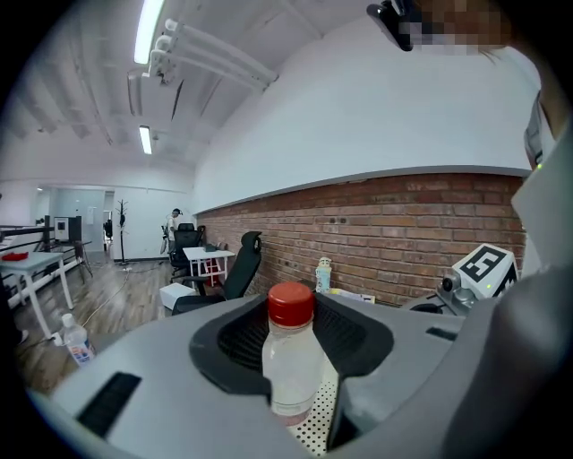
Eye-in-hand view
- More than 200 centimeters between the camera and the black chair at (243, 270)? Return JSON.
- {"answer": false}
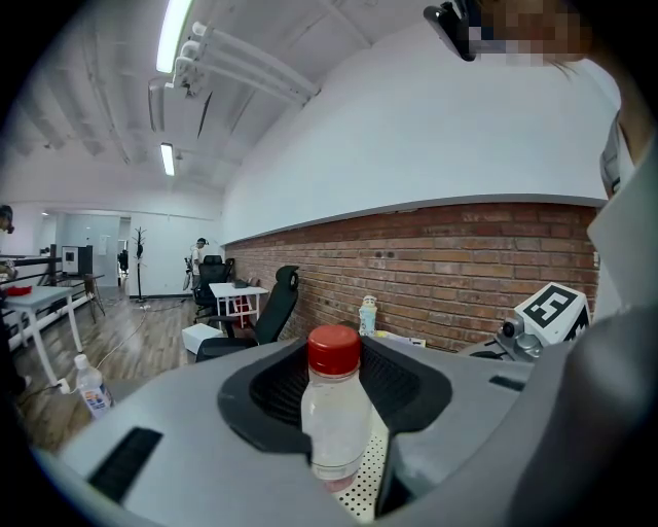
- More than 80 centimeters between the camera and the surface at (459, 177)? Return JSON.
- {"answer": false}
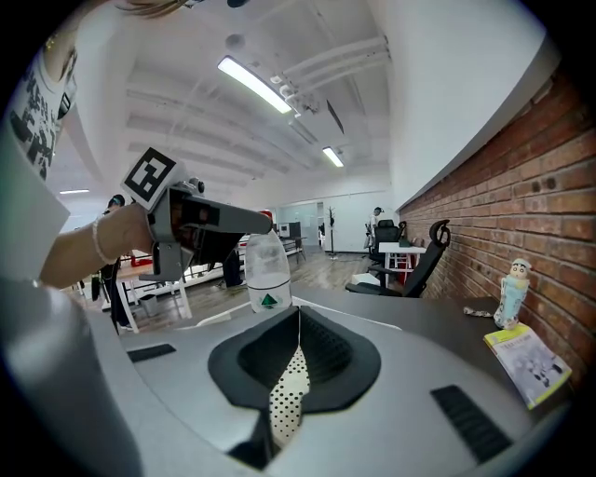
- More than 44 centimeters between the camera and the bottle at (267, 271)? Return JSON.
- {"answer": false}
